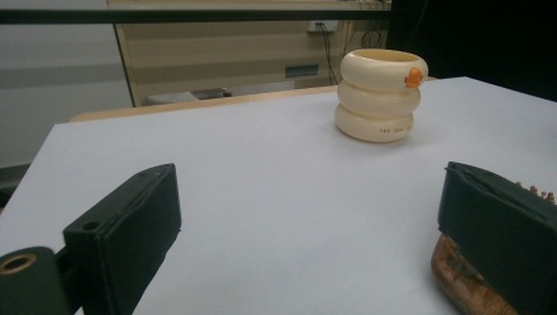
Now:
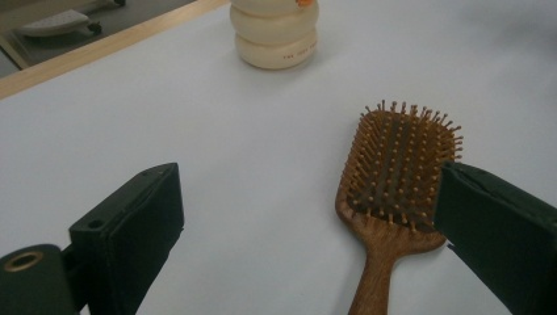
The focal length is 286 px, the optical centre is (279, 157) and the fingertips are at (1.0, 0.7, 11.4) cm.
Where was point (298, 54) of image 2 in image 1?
[395, 131]
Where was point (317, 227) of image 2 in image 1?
[404, 285]
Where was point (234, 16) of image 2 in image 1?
[342, 89]
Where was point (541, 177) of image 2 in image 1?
out of view
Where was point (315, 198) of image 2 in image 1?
[403, 256]
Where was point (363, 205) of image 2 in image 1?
[468, 270]
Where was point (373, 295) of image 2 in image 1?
out of view
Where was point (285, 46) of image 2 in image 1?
[383, 121]
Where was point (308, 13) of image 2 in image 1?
[411, 97]
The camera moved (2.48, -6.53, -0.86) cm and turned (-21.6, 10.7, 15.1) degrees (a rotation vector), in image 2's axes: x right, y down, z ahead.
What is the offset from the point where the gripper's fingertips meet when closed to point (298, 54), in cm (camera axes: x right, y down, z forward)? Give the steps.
Match in image 1: (395, 131)
Lens distortion: small
Corrected for the turn = (395, 131) rotated by (21.6, -10.7, -15.1) degrees = (321, -8)
Shift in y = -8 − 54 = -62 px
Pixels from centre = -8 − 157 = -165 px
Depth = (focal length × move down − pixels from centre × move ahead) ÷ shift = (286 × (-6.53) − (-165) × (-0.86)) ÷ (-62) = (-1867.58 − 141.9) ÷ (-62) = -2009.48 ÷ (-62) = 32.4 cm
Right of the camera = (x − centre x) × depth ÷ focal length = (298 − 279) × 32.4 ÷ 286 = 2.2 cm
Down from the camera = (y − centre y) × depth ÷ focal length = (54 − 157) × 32.4 ÷ 286 = -11.7 cm
Offset = (right, down, depth) − fingertips = (2.2, -11.7, 32.4) − (1.0, 0.7, 11.4) = (1.2, -12.4, 21.0) cm
Is that point where the fingertips would close? no
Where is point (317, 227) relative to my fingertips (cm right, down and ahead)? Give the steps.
Match in image 1: (404, 285)
Lens distortion: small
Corrected for the turn = (404, 285) rotated by (21.6, -10.7, -15.1) degrees = (350, 141)
Shift in y = 141 − 227 = -86 px
Pixels from centre = 141 − 157 = -16 px
Depth = (focal length × move down − pixels from centre × move ahead) ÷ shift = (286 × (-6.53) − (-16) × (-0.86)) ÷ (-86) = (-1867.58 − 13.76) ÷ (-86) = -1881.34 ÷ (-86) = 21.9 cm
Right of the camera = (x − centre x) × depth ÷ focal length = (317 − 279) × 21.9 ÷ 286 = 2.9 cm
Down from the camera = (y − centre y) × depth ÷ focal length = (227 − 157) × 21.9 ÷ 286 = 5.4 cm
Offset = (right, down, depth) − fingertips = (2.9, 5.4, 21.9) − (1.0, 0.7, 11.4) = (1.9, 4.7, 10.5) cm
Is that point where the fingertips would close? no
